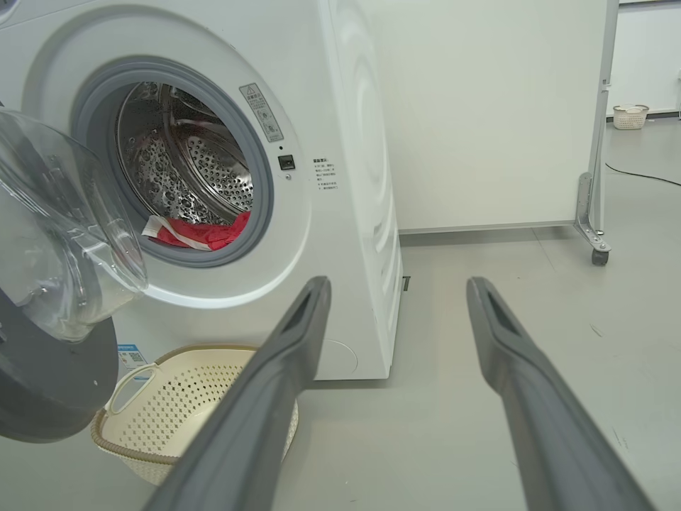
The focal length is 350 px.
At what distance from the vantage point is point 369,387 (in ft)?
2.246

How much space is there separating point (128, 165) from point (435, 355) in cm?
67.6

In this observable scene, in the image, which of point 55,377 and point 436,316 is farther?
point 436,316

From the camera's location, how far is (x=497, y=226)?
104.8 centimetres

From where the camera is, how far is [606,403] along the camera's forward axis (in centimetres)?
52.4

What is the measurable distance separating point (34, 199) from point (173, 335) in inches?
14.77

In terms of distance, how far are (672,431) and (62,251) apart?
2.838ft

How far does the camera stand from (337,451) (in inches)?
22.54

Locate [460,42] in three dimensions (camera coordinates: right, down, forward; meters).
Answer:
(0.295, -0.525, 0.857)

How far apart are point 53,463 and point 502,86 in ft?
4.226

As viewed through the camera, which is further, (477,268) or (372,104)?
(477,268)

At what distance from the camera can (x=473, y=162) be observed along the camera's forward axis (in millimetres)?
978

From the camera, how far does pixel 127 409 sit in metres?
0.600

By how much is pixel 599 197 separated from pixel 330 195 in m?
0.896

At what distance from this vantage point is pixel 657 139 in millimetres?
1813

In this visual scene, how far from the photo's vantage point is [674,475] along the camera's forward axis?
0.398m

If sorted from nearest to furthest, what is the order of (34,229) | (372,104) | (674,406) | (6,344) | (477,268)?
(6,344), (34,229), (674,406), (372,104), (477,268)

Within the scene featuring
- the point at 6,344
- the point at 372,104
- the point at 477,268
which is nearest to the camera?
the point at 6,344

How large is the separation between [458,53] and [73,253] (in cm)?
89.5

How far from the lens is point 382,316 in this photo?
64.1 cm

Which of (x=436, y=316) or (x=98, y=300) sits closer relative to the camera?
(x=98, y=300)

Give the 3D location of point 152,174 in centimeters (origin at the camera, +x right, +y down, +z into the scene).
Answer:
(-33.0, -14.2, 67.0)

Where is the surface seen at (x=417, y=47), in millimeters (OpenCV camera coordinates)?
(192, -520, 885)
